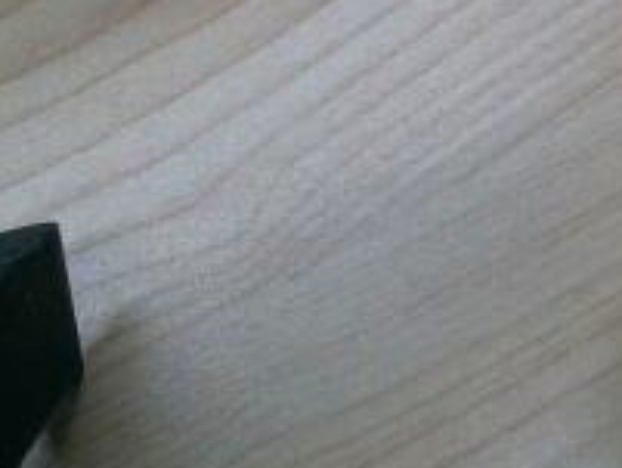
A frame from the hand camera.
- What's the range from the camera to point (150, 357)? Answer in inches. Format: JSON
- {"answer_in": 3.8}
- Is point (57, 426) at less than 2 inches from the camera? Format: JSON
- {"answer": false}
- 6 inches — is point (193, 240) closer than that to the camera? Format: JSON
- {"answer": true}
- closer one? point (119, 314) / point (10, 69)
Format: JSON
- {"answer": "point (119, 314)"}
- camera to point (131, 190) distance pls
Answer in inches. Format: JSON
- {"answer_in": 4.3}
